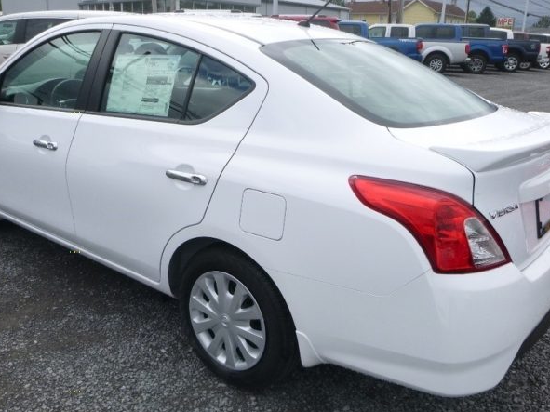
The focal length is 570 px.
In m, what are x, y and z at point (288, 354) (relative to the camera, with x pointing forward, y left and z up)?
(2.34, -0.05, -0.61)

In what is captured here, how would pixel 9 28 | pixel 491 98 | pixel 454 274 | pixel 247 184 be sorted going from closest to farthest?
pixel 454 274 → pixel 247 184 → pixel 9 28 → pixel 491 98

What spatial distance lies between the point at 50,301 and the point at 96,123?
1.13 metres

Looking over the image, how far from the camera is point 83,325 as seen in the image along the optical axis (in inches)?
121

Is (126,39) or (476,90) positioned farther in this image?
(476,90)

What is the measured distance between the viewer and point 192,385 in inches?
102

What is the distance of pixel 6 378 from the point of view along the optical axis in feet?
8.52

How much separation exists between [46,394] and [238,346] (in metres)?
0.88

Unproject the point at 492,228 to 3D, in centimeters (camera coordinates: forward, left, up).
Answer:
(198, -75, -8)

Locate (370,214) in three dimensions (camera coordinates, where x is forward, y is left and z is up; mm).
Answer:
(1966, -328, -29)

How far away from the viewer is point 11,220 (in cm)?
371

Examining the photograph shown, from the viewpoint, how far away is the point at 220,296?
97.7 inches

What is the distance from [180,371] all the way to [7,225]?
8.23 ft

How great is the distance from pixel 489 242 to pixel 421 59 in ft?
71.6

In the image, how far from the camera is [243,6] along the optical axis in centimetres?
4833

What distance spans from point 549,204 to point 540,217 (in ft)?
0.45

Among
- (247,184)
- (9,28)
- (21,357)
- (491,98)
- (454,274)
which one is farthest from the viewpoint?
(491,98)

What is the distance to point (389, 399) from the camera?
257 centimetres

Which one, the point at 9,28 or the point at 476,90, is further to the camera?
the point at 476,90

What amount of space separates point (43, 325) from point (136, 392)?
0.85m

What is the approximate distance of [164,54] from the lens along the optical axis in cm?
279

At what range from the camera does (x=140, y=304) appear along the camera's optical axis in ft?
11.0

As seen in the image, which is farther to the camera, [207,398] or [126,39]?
[126,39]
